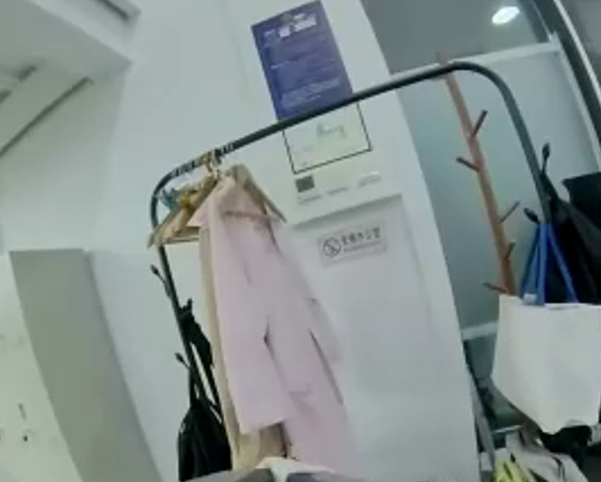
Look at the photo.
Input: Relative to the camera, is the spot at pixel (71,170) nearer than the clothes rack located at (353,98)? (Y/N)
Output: N
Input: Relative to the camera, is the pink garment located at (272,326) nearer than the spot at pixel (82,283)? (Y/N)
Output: Y
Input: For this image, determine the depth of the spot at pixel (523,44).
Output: About 1.504 m.
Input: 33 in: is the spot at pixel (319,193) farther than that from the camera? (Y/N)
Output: Y
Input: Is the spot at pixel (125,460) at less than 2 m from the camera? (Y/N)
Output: Y
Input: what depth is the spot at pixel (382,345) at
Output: Close to 1.231 m.
